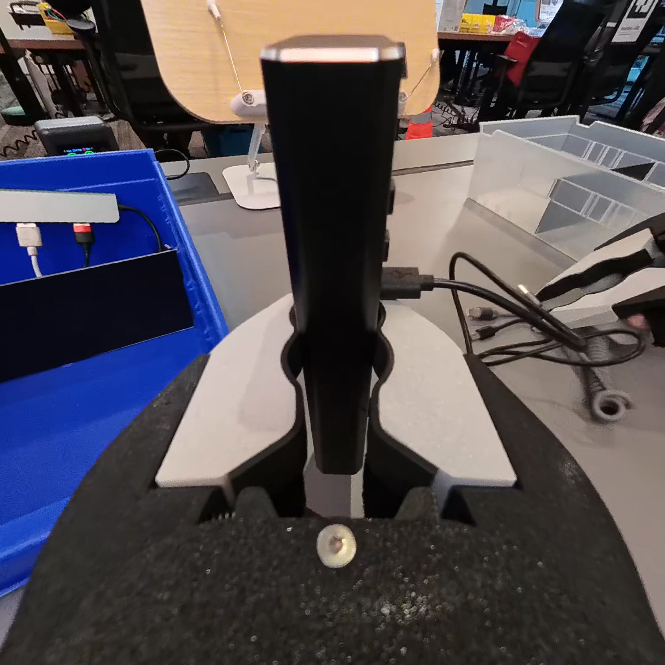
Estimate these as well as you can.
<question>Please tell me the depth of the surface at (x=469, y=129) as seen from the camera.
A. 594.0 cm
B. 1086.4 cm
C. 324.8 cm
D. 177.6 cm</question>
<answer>C</answer>
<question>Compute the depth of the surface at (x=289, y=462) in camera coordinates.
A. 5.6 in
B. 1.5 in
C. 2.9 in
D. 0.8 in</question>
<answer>C</answer>
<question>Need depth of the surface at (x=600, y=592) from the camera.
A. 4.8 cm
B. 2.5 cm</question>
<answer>A</answer>
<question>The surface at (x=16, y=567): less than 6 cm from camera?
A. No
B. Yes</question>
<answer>A</answer>
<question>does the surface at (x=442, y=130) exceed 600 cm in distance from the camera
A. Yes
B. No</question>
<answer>B</answer>
